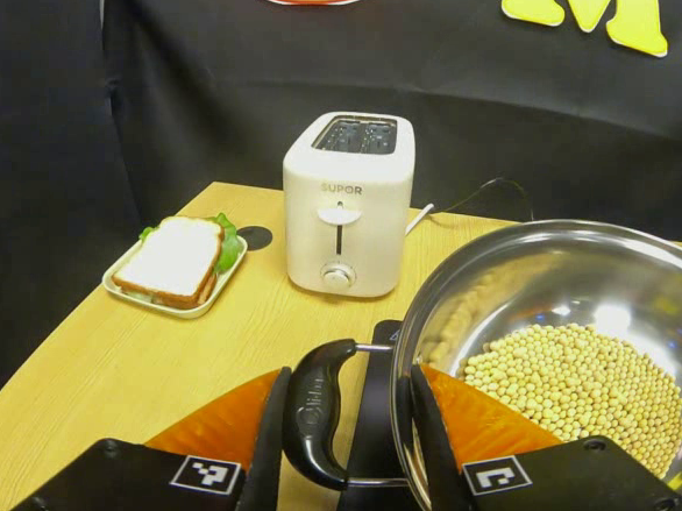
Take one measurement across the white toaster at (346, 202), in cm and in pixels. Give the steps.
True span ~ 12.7 cm
Edges: (284, 196), (409, 210)
Span in the image = sqrt((409 - 284)**2 + (210 - 196)**2) = 126 px
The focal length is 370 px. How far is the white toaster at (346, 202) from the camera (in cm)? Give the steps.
Distance = focal length * true span / span in the image = 370 * 12.7 / 126 = 37.3 cm
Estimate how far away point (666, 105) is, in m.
0.526
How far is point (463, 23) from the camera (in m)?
0.532
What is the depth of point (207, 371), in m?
0.327
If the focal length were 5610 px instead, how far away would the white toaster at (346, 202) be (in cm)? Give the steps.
Distance = focal length * true span / span in the image = 5610 * 12.7 / 126 = 565.5 cm
